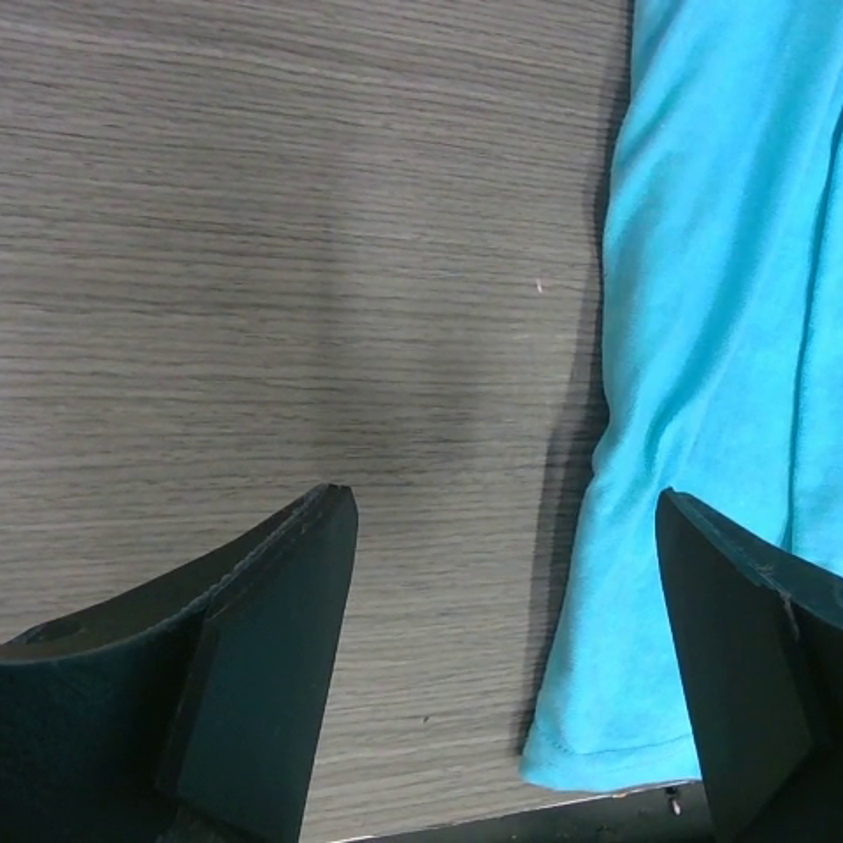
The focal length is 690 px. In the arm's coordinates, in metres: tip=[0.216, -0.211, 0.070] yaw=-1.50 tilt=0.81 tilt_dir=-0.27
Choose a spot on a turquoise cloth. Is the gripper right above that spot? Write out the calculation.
Turquoise cloth: pixel (836, 171)
Where the gripper would land: (442, 465)
Error right in the picture: about 0.127 m
Error up in the picture: about 0.090 m
Picture right, in the arm's axes = (cos(yaw), sin(yaw)) = (cos(-1.50), sin(-1.50)) = (0.071, -0.997)
Picture up, in the arm's axes = (-sin(yaw), cos(yaw)) = (0.997, 0.071)
Move = error right * picture right + error up * picture up = 0.127 * (0.071, -0.997) + 0.090 * (0.997, 0.071) = (0.099, -0.120) m
Target = tip + move = (0.216, -0.211) + (0.099, -0.120) = (0.315, -0.331) m
Distance to move = sqrt(0.099^2 + (-0.120)^2) = 0.156 m
Lined up (within 0.02 m)? 0.156 >= 0.02, so no
